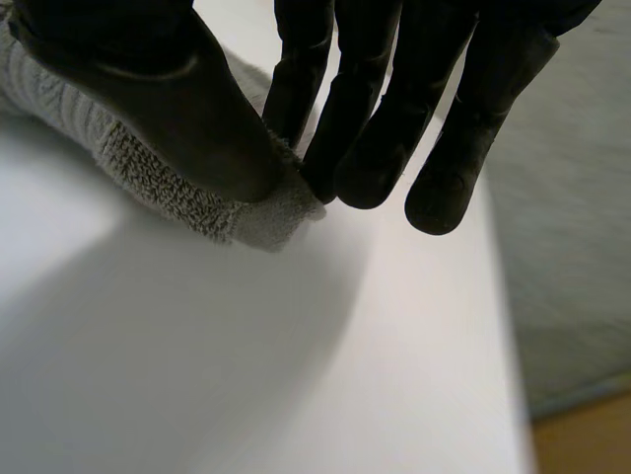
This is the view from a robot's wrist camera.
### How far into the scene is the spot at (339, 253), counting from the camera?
0.227 m

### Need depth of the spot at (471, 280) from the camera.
0.311 m

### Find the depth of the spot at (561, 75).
0.532 m

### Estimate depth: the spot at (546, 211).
0.631 m

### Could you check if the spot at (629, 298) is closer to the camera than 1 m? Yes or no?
yes

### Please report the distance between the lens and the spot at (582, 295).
0.688 m

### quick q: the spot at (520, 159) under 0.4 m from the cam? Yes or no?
no

